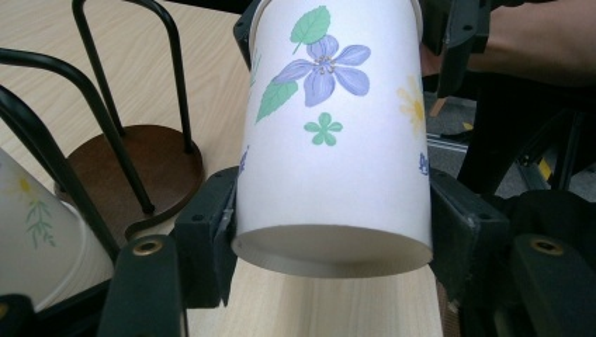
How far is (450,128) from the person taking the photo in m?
1.468

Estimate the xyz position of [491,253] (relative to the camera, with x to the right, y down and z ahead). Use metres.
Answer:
(0.039, 0.017, 0.062)

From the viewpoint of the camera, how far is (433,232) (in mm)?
77

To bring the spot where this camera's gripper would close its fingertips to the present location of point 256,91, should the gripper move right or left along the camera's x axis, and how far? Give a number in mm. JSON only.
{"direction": "left", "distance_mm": 21}

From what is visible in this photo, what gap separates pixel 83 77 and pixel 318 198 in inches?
5.43

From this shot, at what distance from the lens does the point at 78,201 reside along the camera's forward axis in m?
0.148

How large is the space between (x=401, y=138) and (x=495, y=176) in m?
0.486

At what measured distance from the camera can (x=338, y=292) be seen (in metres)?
0.206

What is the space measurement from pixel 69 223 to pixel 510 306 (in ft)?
0.567

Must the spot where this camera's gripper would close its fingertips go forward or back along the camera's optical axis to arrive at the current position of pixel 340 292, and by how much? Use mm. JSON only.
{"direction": "forward", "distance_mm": 93}

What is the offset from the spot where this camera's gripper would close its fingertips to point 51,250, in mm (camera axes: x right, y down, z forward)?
(-115, 28, 16)

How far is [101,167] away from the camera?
0.240 metres

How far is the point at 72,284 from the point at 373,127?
0.520 ft

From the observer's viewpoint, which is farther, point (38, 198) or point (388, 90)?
point (38, 198)

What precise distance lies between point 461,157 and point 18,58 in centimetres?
149.2

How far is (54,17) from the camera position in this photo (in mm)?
417

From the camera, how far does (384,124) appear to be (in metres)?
0.067

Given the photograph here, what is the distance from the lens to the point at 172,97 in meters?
0.329

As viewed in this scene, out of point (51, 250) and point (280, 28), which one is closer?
point (280, 28)

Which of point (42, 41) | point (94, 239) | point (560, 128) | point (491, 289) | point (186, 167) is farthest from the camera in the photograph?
point (560, 128)

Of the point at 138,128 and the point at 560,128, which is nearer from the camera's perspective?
the point at 138,128

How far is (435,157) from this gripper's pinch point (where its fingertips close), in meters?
1.363

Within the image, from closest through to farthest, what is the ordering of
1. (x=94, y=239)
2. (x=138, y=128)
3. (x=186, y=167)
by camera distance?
(x=94, y=239) < (x=186, y=167) < (x=138, y=128)

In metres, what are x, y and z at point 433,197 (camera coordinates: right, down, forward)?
(0.034, 0.007, 0.076)

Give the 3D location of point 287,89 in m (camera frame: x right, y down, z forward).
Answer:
(-0.003, -0.019, 0.072)

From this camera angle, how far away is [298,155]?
6.4 cm

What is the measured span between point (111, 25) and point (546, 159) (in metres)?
1.769
